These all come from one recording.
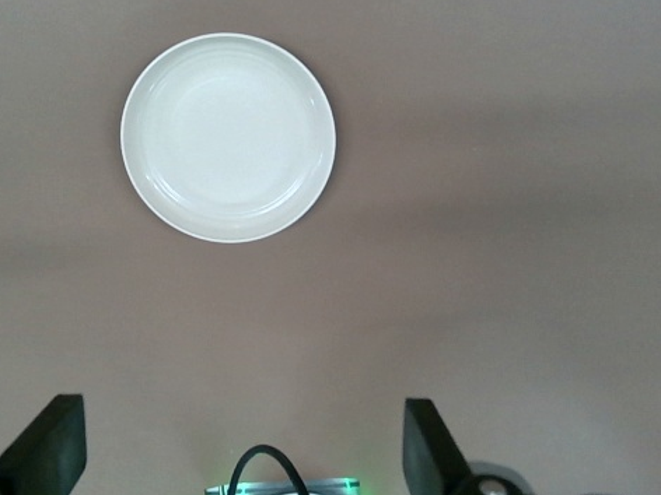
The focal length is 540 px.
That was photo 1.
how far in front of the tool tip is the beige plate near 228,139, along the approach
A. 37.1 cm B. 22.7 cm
A
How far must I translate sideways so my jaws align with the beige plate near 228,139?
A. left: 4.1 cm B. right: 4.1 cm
A
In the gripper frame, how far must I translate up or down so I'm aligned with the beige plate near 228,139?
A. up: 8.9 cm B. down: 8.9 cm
A
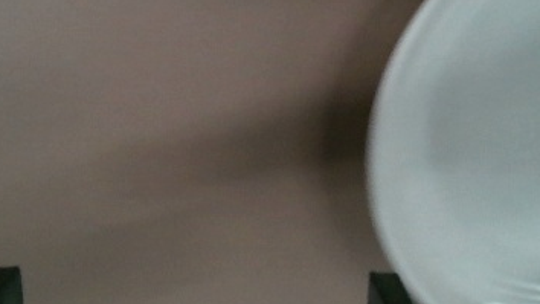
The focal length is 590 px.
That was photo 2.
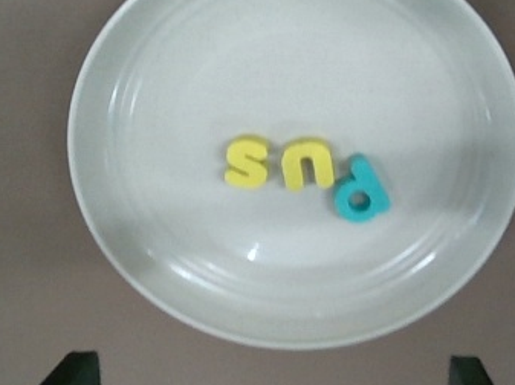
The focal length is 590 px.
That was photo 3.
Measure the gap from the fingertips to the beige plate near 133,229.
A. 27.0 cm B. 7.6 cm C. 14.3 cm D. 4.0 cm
C
